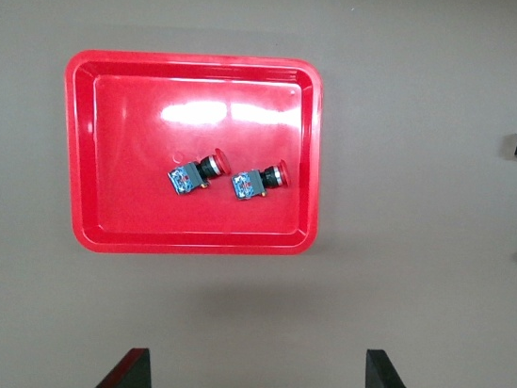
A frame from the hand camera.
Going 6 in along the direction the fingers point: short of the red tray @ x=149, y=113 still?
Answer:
Yes
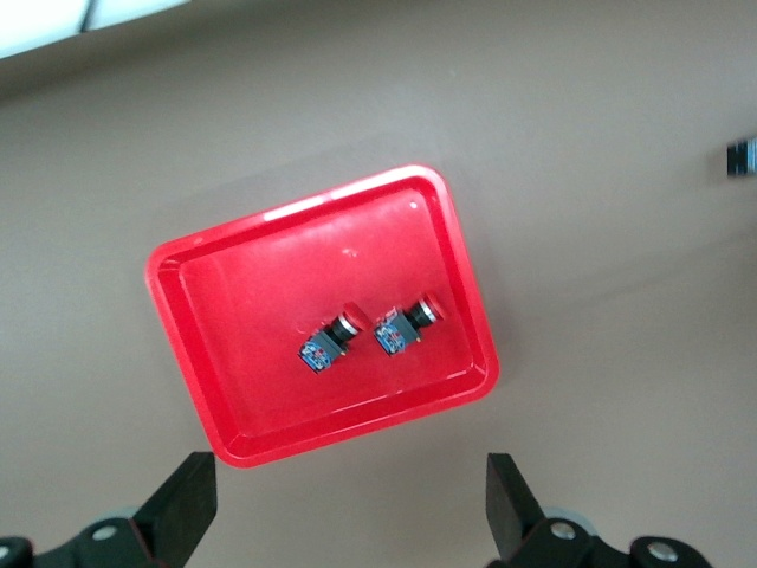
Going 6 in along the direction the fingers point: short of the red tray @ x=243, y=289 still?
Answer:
Yes
